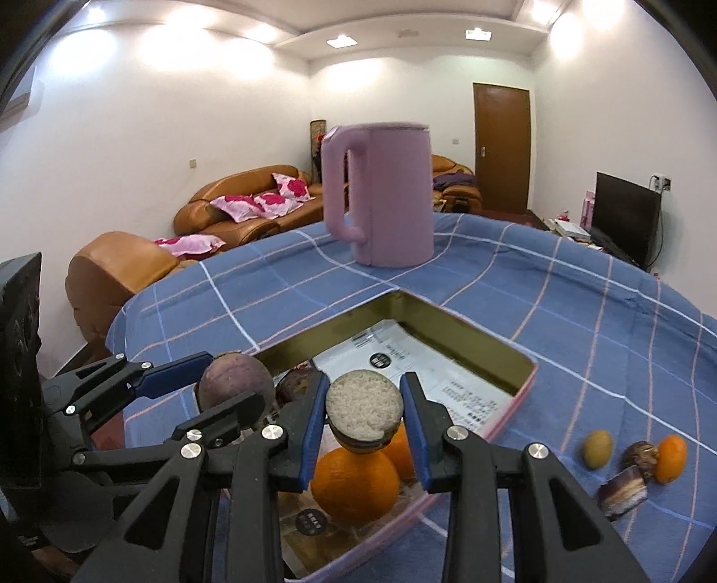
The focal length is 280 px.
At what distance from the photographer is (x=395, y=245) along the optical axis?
39.2 centimetres

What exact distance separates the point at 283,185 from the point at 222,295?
9.417ft

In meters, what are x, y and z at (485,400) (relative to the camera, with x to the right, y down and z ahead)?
(0.096, 0.071, 0.190)

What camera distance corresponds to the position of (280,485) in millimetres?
65

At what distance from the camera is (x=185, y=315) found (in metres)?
0.309

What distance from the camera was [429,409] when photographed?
8.8 cm

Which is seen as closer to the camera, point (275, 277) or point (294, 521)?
point (294, 521)

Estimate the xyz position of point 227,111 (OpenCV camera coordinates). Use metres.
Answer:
(-1.533, -2.247, 2.260)

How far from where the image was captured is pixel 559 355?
0.723ft

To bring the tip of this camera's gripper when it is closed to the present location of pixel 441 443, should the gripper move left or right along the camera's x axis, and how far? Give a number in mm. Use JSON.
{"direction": "right", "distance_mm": 23}

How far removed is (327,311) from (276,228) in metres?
2.042

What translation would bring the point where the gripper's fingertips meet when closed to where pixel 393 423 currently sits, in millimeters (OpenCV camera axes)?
(11, 8, -29)

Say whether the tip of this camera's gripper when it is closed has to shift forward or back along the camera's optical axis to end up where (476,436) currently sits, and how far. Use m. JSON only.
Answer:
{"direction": "back", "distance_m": 0.057}

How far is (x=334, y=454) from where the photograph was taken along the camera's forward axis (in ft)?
0.415

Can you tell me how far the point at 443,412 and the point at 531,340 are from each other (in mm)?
216

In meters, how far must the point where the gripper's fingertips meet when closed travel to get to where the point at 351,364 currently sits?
0.108

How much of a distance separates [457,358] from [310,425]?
0.178 m

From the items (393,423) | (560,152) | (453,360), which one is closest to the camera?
(393,423)

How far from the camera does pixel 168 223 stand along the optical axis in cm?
202.0

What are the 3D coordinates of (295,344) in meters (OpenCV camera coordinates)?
(-0.052, 0.028, 0.211)

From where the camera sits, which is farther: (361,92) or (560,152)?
(361,92)

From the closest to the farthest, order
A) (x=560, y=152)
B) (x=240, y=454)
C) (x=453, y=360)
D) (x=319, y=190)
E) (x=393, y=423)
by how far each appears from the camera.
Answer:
(x=240, y=454)
(x=393, y=423)
(x=453, y=360)
(x=560, y=152)
(x=319, y=190)

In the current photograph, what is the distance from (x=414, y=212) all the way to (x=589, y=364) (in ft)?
0.987

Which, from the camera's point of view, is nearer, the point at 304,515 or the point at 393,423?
the point at 393,423

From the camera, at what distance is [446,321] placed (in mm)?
224

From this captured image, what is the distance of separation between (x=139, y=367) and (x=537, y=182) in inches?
177.88

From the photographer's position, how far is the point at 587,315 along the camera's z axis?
259mm
